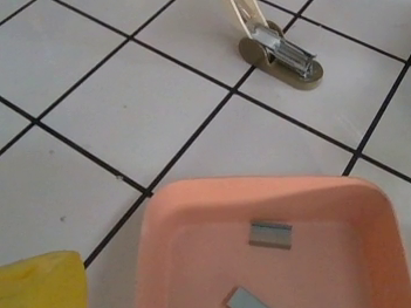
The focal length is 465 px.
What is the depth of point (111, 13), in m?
0.392
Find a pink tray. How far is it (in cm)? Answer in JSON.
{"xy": [192, 258], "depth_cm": 26.5}
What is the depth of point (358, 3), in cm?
41.0
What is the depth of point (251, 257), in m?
0.266
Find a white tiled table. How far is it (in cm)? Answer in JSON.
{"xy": [52, 58], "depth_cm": 35.9}
